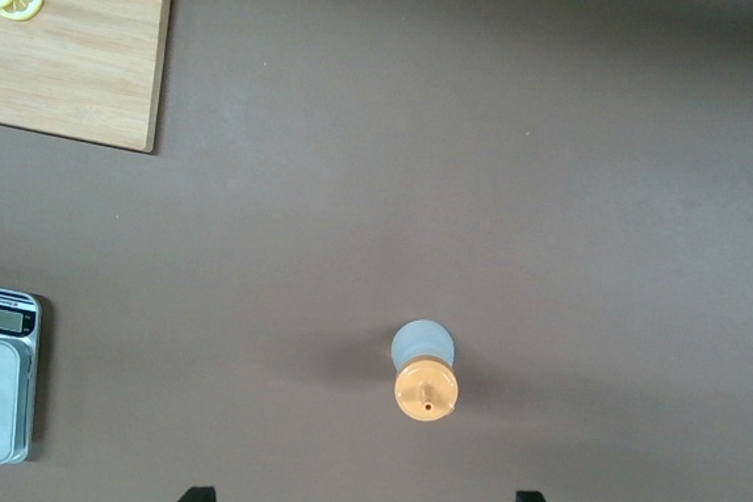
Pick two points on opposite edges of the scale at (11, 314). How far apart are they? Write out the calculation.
True size ≈ 19.6 cm
Opposite edges: (10, 291), (10, 461)
Size in the image = 461 - 291 = 170 px
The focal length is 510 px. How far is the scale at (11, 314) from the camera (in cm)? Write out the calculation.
Depth = focal length * true size / size in the image = 510 * 19.6 / 170 = 58.8 cm
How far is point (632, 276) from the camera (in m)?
0.567
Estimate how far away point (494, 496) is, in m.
0.611
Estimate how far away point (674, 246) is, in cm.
56.2
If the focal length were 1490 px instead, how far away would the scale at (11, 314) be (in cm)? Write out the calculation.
Depth = focal length * true size / size in the image = 1490 * 19.6 / 170 = 171.8 cm
